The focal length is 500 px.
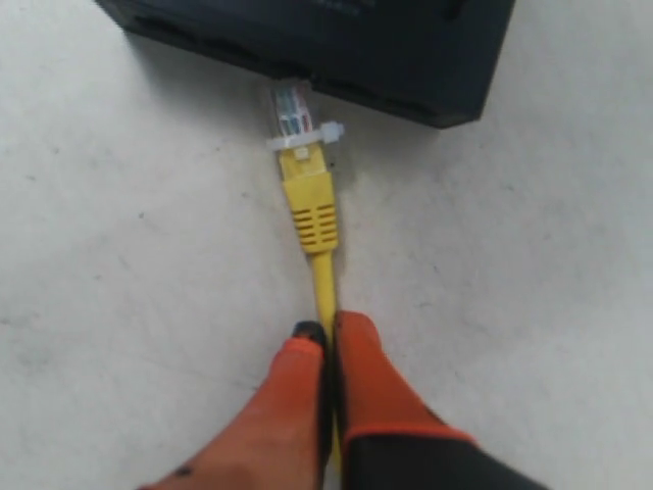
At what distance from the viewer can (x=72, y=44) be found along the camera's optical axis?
11.8cm

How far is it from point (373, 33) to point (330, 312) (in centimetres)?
6.6

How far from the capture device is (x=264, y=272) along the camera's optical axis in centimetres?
12.8

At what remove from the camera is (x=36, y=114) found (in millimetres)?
118

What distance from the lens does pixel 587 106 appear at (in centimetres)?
13.6

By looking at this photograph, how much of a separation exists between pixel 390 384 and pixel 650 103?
0.366 ft

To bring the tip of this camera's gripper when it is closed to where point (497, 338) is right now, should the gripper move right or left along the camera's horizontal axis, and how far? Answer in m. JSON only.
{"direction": "right", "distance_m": 0.045}

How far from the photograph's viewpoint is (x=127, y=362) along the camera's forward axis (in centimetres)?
12.5

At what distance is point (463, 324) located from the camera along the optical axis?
13.6cm

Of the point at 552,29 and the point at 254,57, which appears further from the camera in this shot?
the point at 552,29

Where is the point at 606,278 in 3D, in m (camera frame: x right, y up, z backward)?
(0.078, -0.015, -0.141)

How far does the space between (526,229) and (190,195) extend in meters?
0.09

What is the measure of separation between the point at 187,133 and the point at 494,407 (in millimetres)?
109

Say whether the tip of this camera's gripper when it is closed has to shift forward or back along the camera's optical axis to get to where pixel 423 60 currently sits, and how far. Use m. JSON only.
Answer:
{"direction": "back", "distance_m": 0.021}

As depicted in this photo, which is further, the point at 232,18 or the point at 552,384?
the point at 552,384

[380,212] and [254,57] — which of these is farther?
[380,212]

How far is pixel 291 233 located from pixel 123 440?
66mm

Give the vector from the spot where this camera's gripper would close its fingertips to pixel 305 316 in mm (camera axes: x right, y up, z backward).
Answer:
(-7, 10, -10)

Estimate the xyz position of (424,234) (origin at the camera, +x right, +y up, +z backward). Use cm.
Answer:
(2.6, -0.3, -13.3)

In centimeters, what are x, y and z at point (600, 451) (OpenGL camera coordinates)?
(7.8, -6.5, -14.4)

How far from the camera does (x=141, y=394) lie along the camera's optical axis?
4.97 inches

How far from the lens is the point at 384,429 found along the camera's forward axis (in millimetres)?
73

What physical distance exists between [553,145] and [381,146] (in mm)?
47

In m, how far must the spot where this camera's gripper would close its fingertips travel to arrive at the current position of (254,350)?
0.02

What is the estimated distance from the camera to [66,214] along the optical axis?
0.12 m
